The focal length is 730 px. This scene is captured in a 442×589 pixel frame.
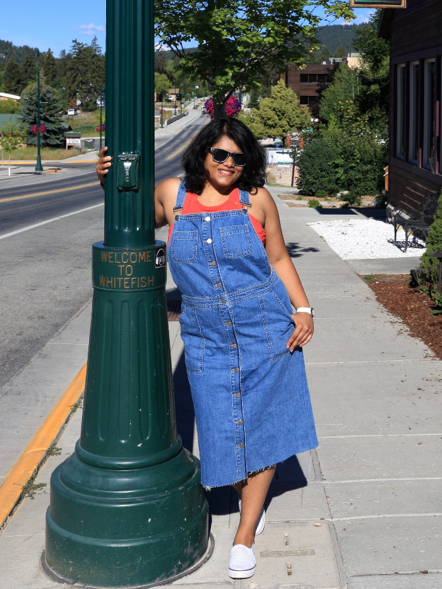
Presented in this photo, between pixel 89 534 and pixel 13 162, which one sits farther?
pixel 13 162

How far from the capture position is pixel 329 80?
74.0m

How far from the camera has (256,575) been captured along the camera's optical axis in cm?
319

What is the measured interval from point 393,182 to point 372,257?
206 inches

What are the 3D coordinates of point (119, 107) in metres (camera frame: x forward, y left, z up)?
(3.11, 0.43, 0.80)

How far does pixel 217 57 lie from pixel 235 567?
282 inches

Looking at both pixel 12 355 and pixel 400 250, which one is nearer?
pixel 12 355

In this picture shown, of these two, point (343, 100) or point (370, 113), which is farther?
point (343, 100)

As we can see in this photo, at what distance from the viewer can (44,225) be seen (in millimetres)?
18062

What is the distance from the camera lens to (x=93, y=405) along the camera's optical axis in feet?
10.6

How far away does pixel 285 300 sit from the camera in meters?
3.27

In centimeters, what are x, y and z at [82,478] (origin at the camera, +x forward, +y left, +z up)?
(318, 60, -80)

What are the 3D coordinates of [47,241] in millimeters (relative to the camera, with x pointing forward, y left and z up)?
(15070, 3578, 1095)

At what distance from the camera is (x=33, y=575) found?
319 centimetres

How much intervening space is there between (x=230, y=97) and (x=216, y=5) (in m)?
1.87

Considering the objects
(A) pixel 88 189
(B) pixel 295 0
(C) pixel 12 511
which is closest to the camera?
(C) pixel 12 511

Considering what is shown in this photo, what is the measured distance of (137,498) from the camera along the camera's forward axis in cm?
309

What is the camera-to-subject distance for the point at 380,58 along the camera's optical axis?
3294 cm

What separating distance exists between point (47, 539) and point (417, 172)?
1232 cm

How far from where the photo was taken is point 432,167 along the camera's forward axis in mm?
13031

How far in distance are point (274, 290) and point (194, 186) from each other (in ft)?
1.90

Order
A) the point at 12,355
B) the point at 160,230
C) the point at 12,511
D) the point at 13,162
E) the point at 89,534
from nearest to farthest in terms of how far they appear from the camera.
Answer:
the point at 89,534 → the point at 12,511 → the point at 12,355 → the point at 160,230 → the point at 13,162

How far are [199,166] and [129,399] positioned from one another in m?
1.06
